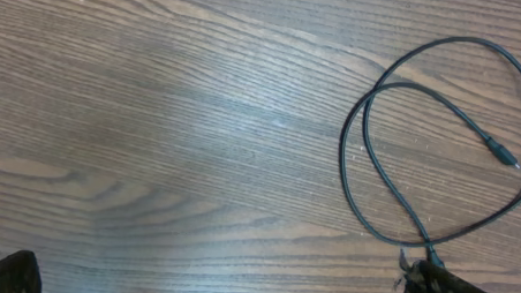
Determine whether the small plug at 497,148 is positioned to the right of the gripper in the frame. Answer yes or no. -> yes
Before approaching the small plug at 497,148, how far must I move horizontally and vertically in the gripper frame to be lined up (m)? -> Right: 0.256 m, down: 0.088 m.
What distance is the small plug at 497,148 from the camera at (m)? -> Roughly 0.352 m.
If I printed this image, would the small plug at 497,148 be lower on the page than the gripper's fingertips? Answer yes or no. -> No.
